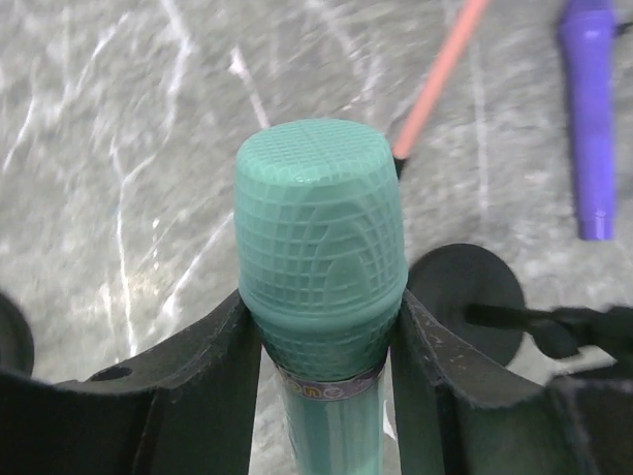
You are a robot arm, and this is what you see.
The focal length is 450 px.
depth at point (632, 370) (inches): 7.2
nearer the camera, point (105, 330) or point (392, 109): point (105, 330)
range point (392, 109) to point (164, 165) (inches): 7.4
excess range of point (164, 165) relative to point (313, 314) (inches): 8.8
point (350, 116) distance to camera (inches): 14.4
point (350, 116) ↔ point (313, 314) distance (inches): 11.3
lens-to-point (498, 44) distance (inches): 16.0
